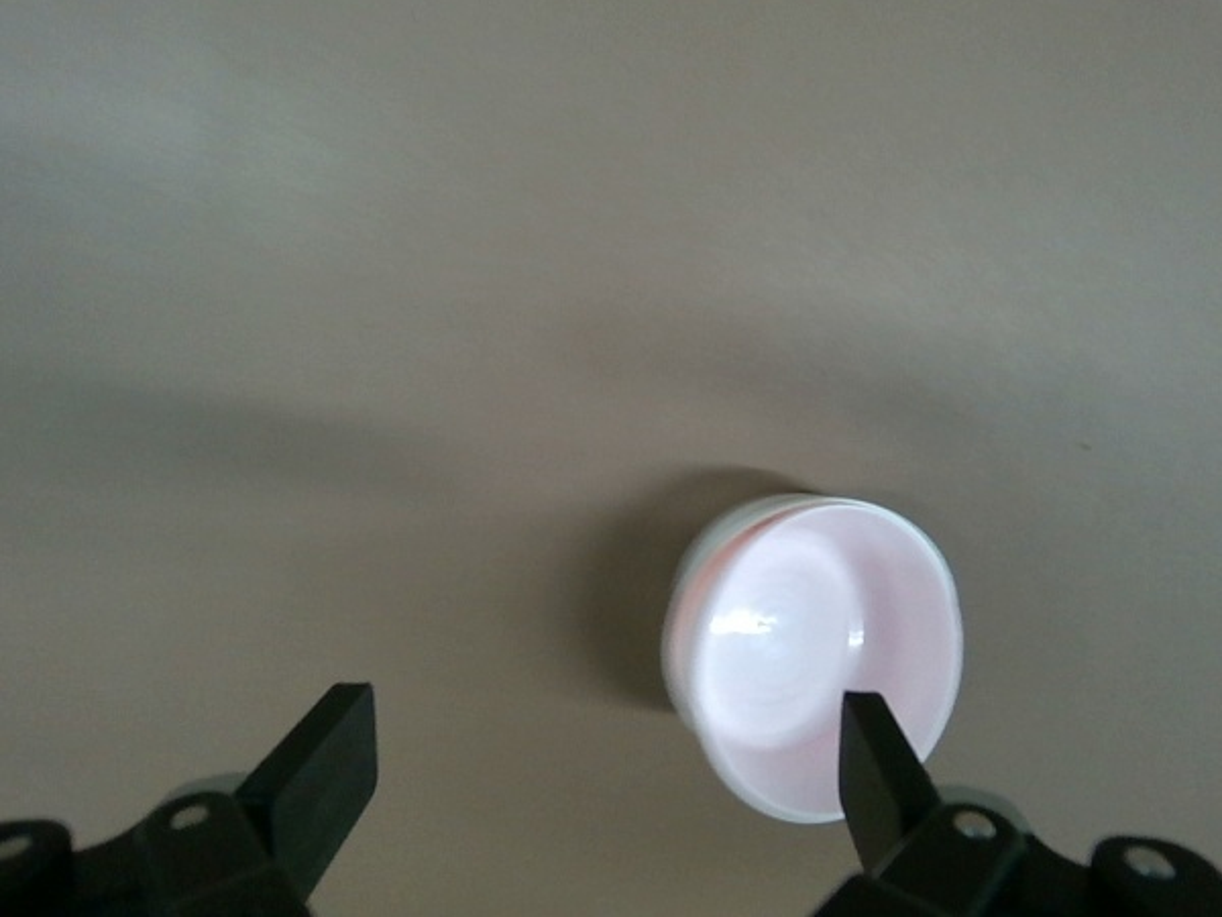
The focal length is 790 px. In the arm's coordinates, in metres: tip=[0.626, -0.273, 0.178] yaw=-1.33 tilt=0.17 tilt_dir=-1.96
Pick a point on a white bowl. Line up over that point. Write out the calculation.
White bowl: at (705, 569)
Where the gripper would land: (575, 506)
Gap right in the picture ≈ 0.050 m
Gap up in the picture ≈ -0.020 m
Picture right, in the arm's axes = (cos(yaw), sin(yaw)) = (cos(-1.33), sin(-1.33)) = (0.238, -0.971)
Picture up, in the arm's axes = (-sin(yaw), cos(yaw)) = (0.971, 0.238)
Move = gap right × picture right + gap up × picture up = 0.050 × (0.238, -0.971) + (-0.020) × (0.971, 0.238) = (-0.008, -0.053) m
Target = tip + move = (0.626, -0.273) + (-0.008, -0.053) = (0.618, -0.326) m
Length of the move = √((-0.008)² + (-0.053)²) = 0.054 m
Already lined up (within 0.02 m)? 0.054 ≥ 0.02, so no
